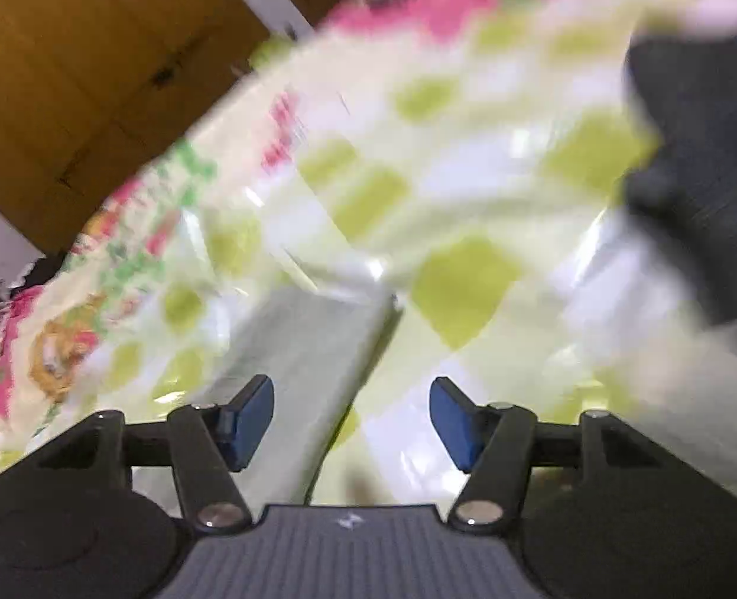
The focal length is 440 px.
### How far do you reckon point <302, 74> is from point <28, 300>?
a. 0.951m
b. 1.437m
a. 0.951m

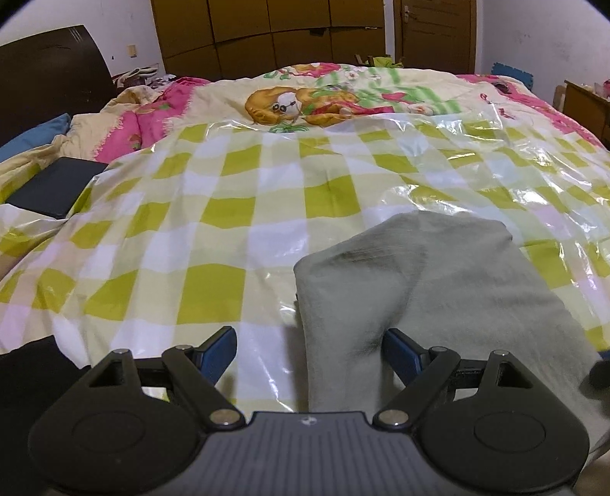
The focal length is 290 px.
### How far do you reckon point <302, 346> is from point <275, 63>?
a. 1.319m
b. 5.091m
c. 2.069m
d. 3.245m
c. 2.069m

